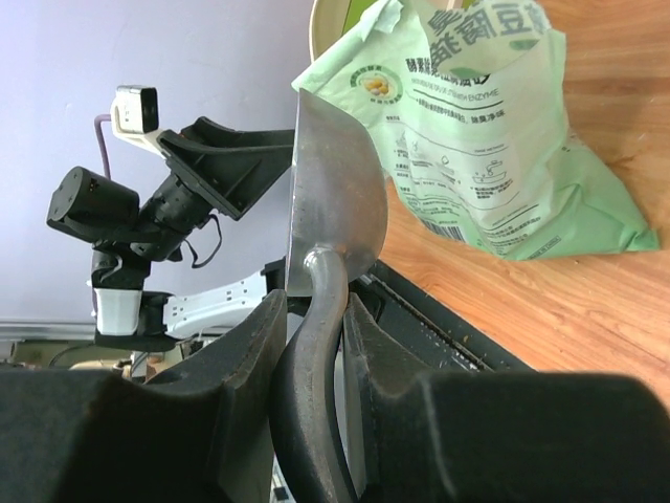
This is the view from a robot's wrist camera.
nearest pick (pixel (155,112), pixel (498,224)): pixel (498,224)
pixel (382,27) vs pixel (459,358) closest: pixel (382,27)
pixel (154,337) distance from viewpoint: 64.8 cm
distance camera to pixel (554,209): 31.4 cm
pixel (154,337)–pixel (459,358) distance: 46.6 cm
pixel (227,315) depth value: 63.5 cm
